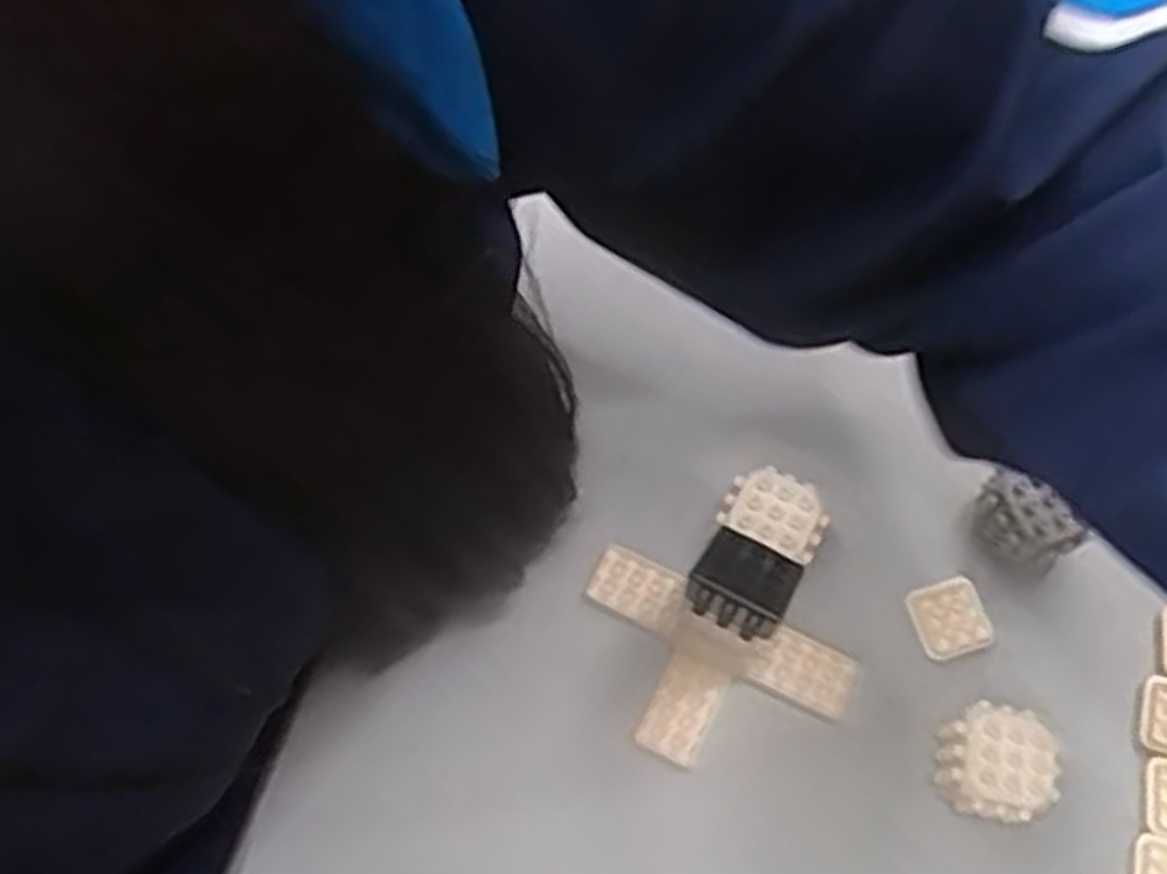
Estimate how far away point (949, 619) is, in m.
0.42
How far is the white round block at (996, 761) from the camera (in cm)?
39.6
